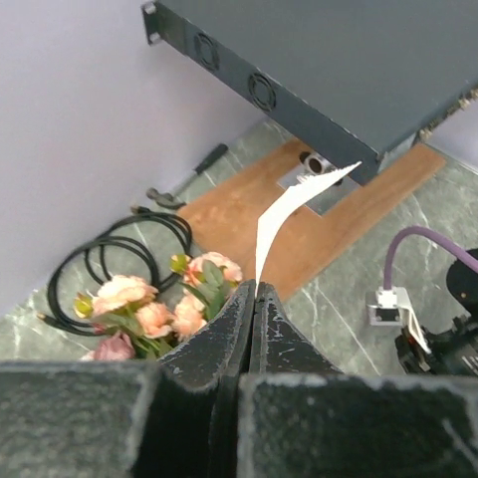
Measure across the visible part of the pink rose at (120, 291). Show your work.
True span ≈ 6.7 cm
Endpoints: (93, 298), (149, 284)
Apparent span = sqrt((149 - 93)^2 + (298 - 284)^2) = 58 px
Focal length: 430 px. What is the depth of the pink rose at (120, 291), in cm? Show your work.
Distance from the camera = focal length * true span / apparent span = 430 * 6.7 / 58 = 49.7 cm
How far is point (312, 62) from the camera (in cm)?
39.1
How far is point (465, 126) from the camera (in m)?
0.791
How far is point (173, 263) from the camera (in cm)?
57.8
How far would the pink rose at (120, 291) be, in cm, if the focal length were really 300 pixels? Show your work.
Distance from the camera = focal length * true span / apparent span = 300 * 6.7 / 58 = 34.7 cm
